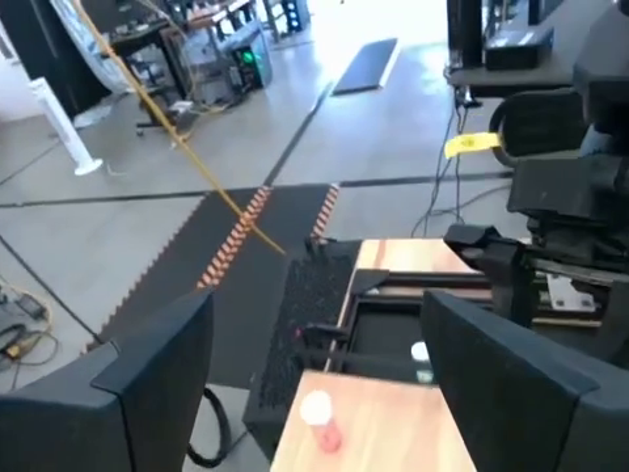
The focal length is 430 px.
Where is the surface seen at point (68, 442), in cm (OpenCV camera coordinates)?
(-2.7, 2.3, 4.4)

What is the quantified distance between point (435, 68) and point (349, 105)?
0.858 m

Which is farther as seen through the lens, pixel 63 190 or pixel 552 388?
pixel 63 190

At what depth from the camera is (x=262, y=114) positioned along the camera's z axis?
399.7 cm

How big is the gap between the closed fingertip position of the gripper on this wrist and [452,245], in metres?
0.270

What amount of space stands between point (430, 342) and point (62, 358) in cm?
243.9

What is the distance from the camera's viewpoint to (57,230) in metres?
3.179

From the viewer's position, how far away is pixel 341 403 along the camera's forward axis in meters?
0.439

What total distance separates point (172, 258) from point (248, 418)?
68.86 inches

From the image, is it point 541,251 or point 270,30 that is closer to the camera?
point 541,251

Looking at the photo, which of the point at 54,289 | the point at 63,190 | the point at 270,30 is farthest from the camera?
the point at 270,30

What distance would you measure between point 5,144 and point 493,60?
6263 mm

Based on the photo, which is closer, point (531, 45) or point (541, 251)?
point (541, 251)

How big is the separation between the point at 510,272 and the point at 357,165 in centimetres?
258.2

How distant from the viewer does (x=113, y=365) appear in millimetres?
65

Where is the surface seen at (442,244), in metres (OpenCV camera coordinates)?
(0.233, 0.016, 0.807)

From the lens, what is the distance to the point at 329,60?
15.480 ft

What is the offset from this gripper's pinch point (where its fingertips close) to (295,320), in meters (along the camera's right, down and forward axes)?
(-0.053, 0.201, 1.003)

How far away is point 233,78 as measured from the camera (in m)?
4.529

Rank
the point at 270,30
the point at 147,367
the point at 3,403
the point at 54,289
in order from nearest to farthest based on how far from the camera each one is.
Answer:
the point at 3,403 < the point at 147,367 < the point at 54,289 < the point at 270,30

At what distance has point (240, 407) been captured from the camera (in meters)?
1.602

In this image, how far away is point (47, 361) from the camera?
2064mm

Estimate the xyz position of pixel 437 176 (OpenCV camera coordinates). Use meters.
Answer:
(0.699, -0.345, 2.523)

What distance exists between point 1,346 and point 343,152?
95.17 inches

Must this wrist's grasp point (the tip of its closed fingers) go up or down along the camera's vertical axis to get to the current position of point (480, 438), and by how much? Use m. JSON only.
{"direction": "down", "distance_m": 0.019}

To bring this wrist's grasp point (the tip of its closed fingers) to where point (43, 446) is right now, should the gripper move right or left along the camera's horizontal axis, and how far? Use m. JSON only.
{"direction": "left", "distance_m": 0.028}

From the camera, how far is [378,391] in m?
0.441
